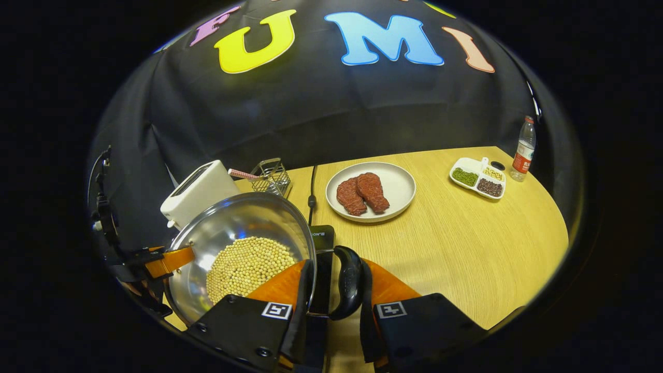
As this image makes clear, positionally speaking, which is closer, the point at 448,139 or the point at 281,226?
the point at 281,226

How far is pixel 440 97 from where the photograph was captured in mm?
386

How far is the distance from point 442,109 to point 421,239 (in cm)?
48.9

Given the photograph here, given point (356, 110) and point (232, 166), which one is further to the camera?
point (232, 166)

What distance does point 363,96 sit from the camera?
17.05 inches

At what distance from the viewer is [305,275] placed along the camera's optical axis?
109mm

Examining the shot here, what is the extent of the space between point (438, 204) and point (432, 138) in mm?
328

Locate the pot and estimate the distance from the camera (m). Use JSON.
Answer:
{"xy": [228, 233], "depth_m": 0.237}

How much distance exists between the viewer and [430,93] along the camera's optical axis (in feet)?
1.27

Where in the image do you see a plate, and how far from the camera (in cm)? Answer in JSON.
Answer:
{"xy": [399, 181], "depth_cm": 39.1}

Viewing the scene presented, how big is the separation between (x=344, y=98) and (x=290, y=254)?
1.611ft

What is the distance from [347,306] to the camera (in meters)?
0.08

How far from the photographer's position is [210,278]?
6.79 inches

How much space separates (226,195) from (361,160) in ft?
1.40

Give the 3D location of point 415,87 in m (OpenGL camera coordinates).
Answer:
(0.264, 0.369, -0.385)

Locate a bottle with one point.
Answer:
[524, 148]

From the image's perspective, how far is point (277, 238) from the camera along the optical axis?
0.22 m

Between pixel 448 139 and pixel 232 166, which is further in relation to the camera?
pixel 232 166

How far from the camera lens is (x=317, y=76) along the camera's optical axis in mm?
397

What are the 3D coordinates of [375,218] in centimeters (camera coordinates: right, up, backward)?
(8.0, -6.0, -29.7)
